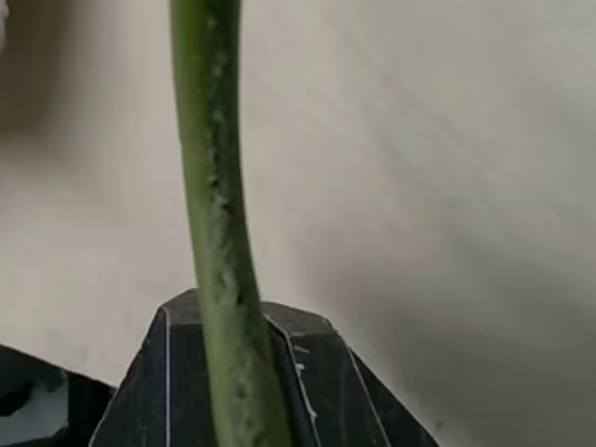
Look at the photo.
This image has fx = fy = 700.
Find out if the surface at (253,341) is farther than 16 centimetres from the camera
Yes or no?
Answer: no
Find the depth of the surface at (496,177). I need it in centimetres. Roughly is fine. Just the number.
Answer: 12
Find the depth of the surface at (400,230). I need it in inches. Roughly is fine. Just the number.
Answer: 5
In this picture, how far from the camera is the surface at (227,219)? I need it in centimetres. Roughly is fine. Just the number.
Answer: 6
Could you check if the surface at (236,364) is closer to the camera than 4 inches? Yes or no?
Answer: yes
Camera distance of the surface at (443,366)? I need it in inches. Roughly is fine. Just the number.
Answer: 5
